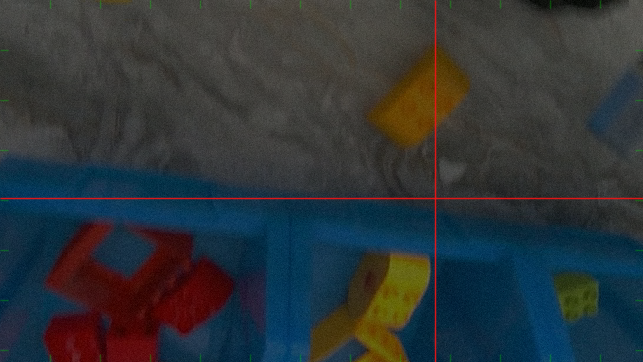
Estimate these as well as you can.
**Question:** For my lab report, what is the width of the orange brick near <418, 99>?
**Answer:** 1.4 in

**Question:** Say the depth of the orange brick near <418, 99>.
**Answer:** 10.6 in

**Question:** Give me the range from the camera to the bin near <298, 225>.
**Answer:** 9.7 in

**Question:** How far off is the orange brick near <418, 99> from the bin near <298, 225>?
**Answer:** 4.0 in

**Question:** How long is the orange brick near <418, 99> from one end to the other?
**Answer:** 2.3 in

